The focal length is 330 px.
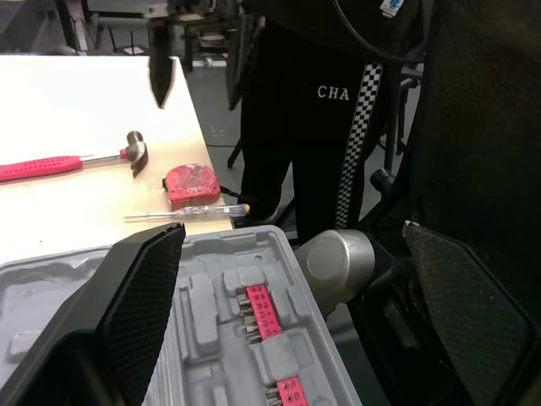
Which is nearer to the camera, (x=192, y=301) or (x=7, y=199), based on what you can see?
(x=192, y=301)

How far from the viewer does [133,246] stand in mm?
77

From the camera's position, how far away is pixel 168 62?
1.101ft

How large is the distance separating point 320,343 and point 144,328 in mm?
199

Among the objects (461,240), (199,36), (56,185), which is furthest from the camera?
(56,185)

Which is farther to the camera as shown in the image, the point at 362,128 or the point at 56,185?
the point at 362,128

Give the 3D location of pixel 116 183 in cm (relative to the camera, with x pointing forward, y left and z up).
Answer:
(37.3, 17.6, 2.3)

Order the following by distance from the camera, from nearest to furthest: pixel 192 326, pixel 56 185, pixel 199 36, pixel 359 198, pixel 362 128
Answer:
pixel 192 326
pixel 199 36
pixel 56 185
pixel 362 128
pixel 359 198

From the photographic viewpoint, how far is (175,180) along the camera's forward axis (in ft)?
1.183

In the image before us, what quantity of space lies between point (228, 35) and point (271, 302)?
0.232 metres

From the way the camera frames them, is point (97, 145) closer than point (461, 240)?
No

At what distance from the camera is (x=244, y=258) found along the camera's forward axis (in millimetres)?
306

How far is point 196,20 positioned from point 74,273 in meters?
0.238

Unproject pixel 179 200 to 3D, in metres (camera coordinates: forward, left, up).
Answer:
(0.348, 0.096, 0.004)

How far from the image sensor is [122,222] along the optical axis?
0.332m

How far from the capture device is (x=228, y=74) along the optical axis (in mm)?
302

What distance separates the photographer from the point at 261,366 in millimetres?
233

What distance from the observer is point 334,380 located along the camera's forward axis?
22.7cm

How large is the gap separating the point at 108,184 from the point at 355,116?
1.606ft

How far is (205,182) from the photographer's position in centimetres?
36.5

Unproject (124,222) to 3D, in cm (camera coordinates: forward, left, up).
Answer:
(33.3, 14.8, -1.9)

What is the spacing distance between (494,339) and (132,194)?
0.359 meters

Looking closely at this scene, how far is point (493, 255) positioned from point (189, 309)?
0.235 m
